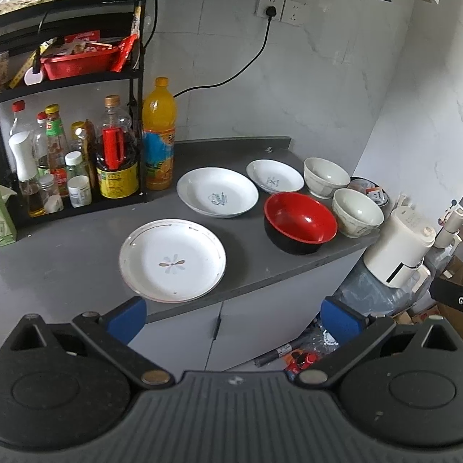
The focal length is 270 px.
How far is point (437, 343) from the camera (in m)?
0.07
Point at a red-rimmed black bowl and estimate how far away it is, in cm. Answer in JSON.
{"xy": [298, 224], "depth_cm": 63.5}
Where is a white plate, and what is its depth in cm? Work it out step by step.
Pixel: (172, 260)
Endpoints: (119, 261), (225, 261)
Size in the image = 225 - 119 = 106 px
Physical size ≈ 19.9 cm
Distance from the camera = focal length * physical size / size in the image = 270 * 19.9 / 106 = 50.7 cm
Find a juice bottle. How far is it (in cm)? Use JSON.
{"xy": [160, 110], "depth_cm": 52.4}
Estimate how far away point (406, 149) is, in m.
1.07
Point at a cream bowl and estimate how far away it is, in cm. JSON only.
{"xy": [354, 208], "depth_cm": 71.5}
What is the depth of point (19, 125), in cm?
43.7
